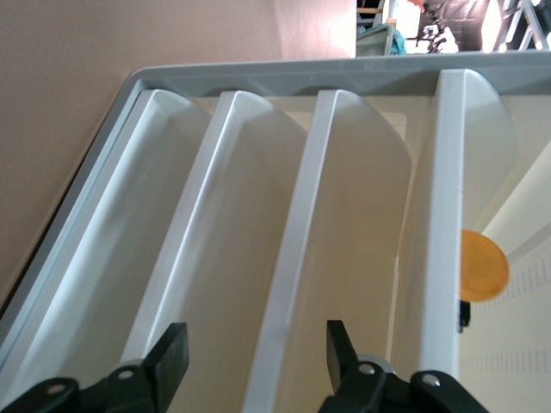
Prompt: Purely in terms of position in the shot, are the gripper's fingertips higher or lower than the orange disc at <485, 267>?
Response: lower

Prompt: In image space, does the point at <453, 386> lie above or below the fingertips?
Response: below

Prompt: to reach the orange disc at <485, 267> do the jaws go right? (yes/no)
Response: yes

